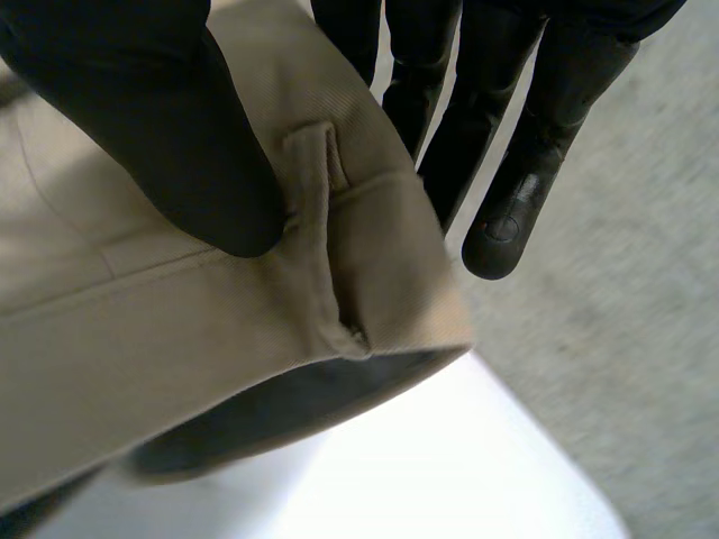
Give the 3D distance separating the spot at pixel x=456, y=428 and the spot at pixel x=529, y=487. 119mm
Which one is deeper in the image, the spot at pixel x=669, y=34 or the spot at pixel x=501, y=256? the spot at pixel x=669, y=34
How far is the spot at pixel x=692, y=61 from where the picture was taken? 531mm
